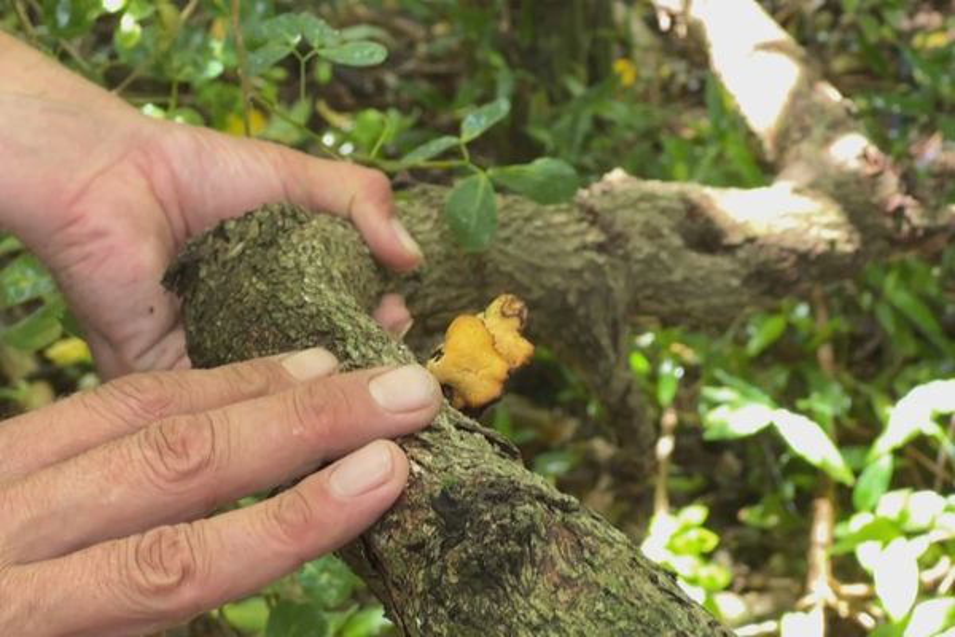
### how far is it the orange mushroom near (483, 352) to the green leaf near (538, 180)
9.7 centimetres

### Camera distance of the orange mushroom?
42.4 centimetres

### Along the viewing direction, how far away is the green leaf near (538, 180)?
50.8 centimetres

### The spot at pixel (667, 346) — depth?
70.5 centimetres

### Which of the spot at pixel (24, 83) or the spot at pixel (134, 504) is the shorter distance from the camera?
The spot at pixel (134, 504)

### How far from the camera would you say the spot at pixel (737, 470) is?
75.1 centimetres

